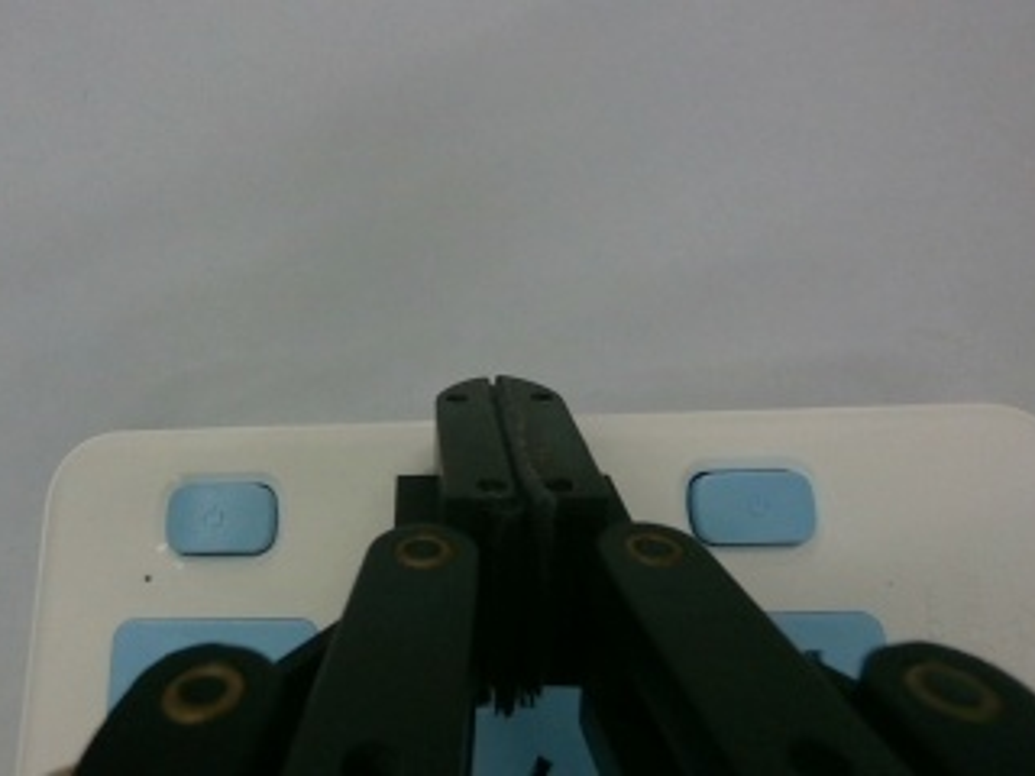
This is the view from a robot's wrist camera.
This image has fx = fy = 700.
### I'm wondering whether the blue switch near x=751, y=509 is less wide than 1 in. Write 1 for yes and 0 for no.
1

